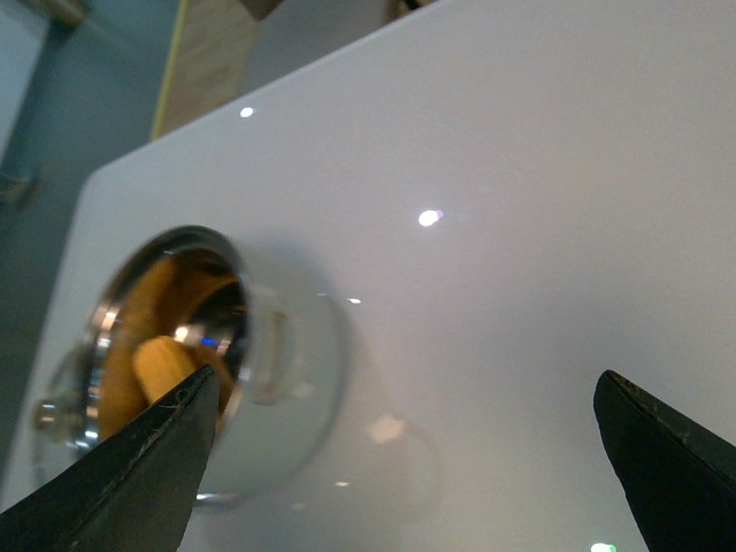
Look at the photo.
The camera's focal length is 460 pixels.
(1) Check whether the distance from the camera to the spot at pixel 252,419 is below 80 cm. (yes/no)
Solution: Yes
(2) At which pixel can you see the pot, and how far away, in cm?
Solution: 270,378, 34.3 cm
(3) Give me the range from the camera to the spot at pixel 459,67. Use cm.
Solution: It's about 52.3 cm away.
